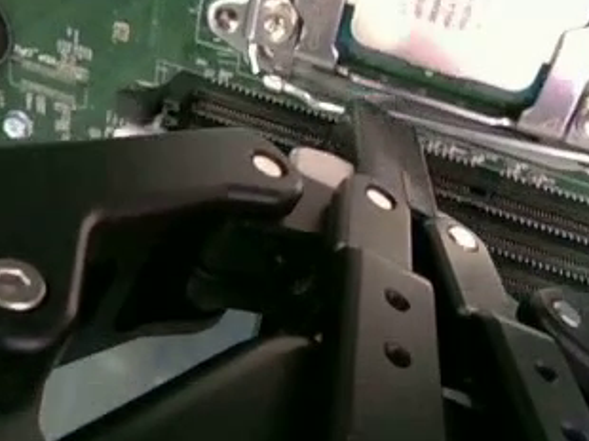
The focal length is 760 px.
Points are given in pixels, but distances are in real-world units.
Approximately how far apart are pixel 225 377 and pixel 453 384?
0.121 ft

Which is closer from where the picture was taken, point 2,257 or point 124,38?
point 2,257

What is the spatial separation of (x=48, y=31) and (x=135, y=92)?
0.113ft

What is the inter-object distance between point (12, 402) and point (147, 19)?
118 mm

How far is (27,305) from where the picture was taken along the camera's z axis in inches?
2.88

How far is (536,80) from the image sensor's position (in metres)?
0.151

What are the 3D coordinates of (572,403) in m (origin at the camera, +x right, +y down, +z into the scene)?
(0.034, 0.023, 0.092)

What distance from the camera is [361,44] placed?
15.4 cm

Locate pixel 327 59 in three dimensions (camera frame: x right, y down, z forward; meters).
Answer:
(0.007, -0.034, 0.160)

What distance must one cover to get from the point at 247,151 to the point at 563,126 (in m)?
0.073

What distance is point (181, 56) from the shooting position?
177 mm

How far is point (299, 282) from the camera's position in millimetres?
115

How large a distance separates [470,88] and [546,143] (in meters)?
0.021

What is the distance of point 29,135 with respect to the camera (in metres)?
0.203

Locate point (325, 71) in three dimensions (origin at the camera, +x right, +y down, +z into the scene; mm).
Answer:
(7, -32, 162)

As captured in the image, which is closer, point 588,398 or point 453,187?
point 588,398

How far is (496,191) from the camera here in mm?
170

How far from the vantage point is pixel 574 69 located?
146 millimetres

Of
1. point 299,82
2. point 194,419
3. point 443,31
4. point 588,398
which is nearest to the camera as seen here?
point 194,419

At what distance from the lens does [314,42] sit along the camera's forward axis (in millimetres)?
158

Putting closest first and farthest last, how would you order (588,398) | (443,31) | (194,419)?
(194,419)
(588,398)
(443,31)

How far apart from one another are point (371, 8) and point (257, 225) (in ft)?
0.203

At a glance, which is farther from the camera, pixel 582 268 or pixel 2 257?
pixel 582 268
